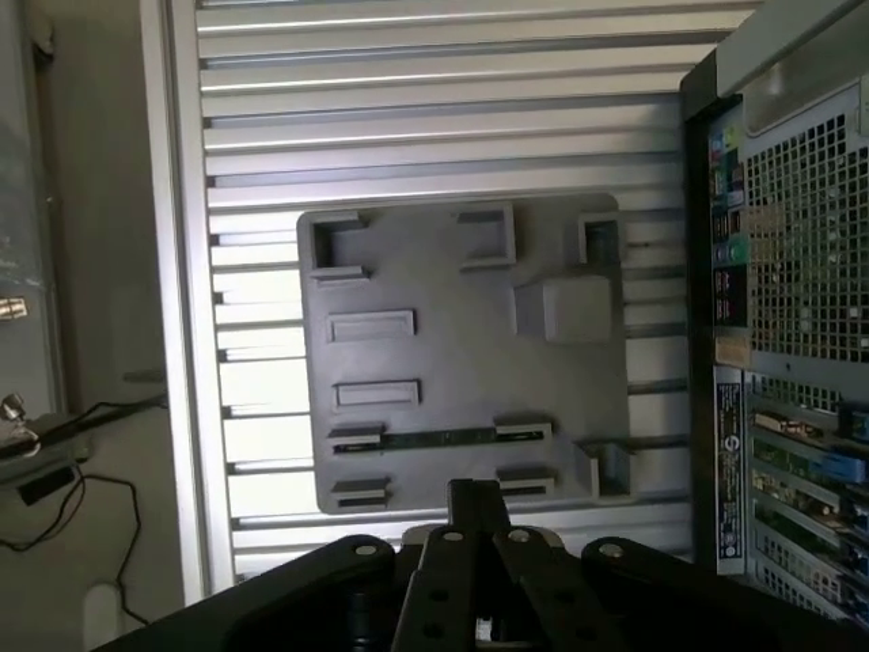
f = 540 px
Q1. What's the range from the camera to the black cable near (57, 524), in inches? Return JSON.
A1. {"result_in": 51.0}

